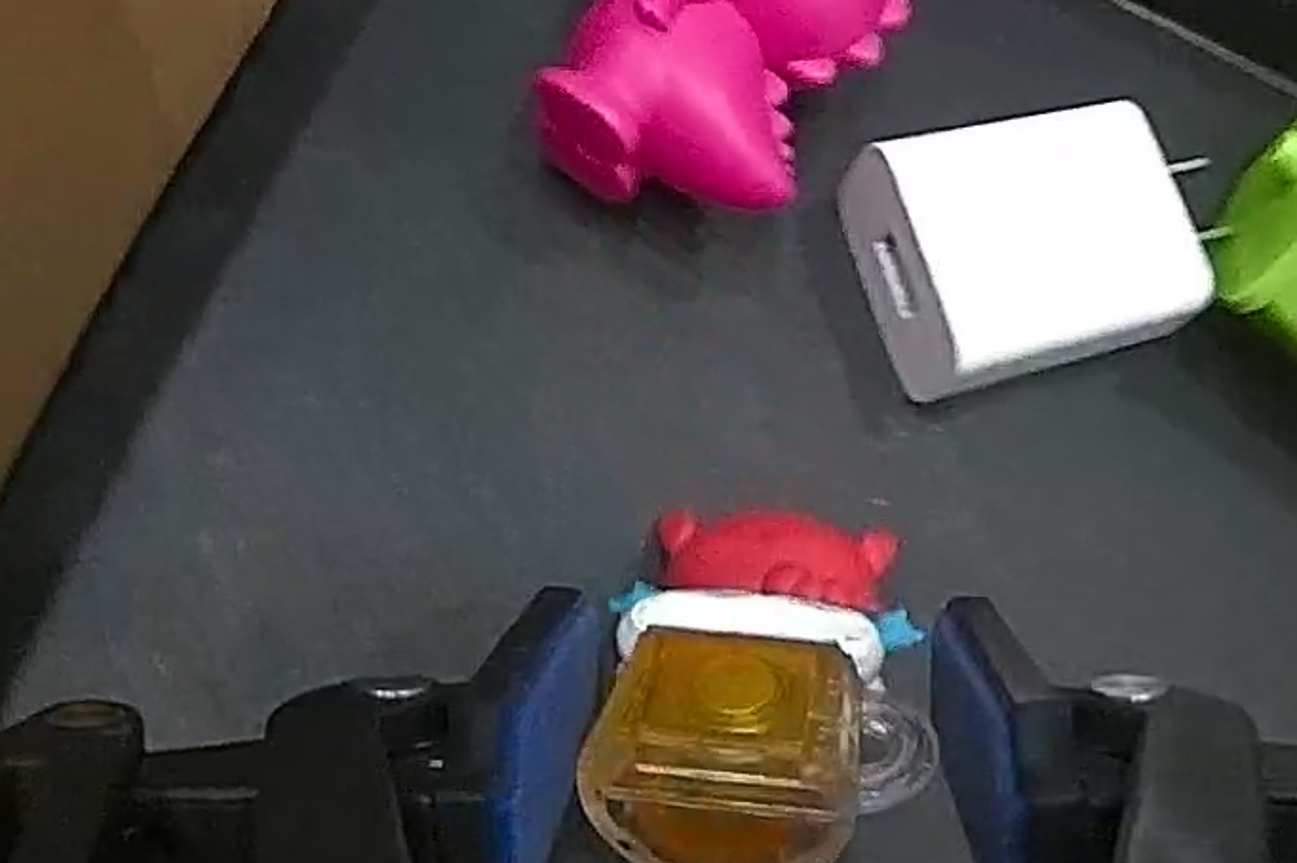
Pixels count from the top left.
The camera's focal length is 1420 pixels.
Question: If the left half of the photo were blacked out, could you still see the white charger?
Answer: yes

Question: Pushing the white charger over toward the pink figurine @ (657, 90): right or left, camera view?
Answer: left

